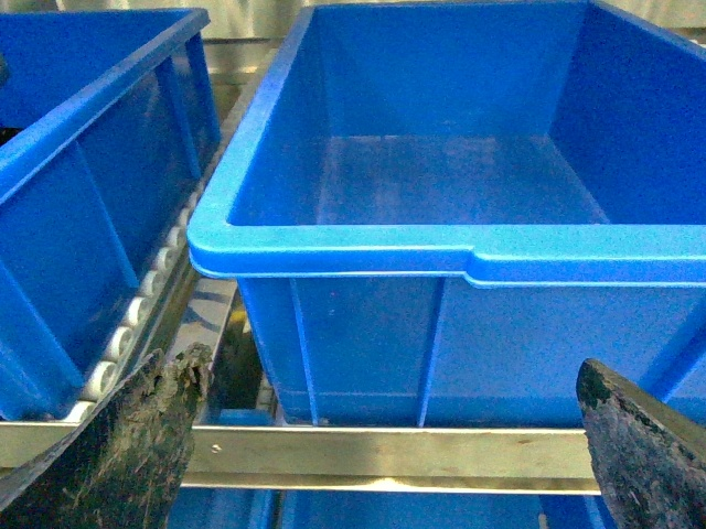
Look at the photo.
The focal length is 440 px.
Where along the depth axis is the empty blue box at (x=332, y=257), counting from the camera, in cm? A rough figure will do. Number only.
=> 17
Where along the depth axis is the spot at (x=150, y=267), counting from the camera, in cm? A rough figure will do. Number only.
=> 42
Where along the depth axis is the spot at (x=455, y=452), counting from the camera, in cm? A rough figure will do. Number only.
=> 27
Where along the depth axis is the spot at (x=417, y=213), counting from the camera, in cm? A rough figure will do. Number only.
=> 49
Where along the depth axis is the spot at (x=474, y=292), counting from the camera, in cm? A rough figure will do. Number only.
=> 19
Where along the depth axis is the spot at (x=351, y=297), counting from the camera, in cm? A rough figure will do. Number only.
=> 20
